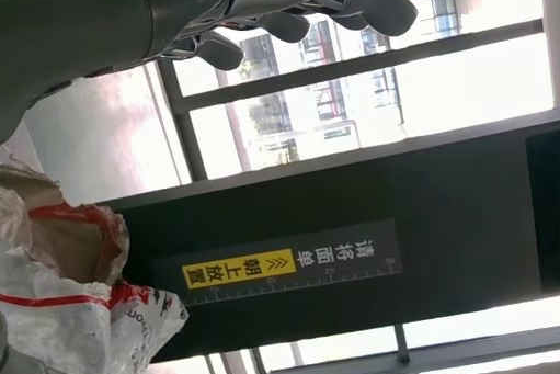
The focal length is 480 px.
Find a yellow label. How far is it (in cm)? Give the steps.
Location: (267, 263)
Endpoints: (185, 278), (293, 260)
Apparent span = √((293 - 185)² + (278 - 260)²) = 109 px
True span ≈ 8.0 cm
Depth = focal length × true span / apparent span = 480 × 8.0 / 109 = 35.2 cm
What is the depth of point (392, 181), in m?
0.309
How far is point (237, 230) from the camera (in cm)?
32.8
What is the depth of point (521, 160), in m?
0.298
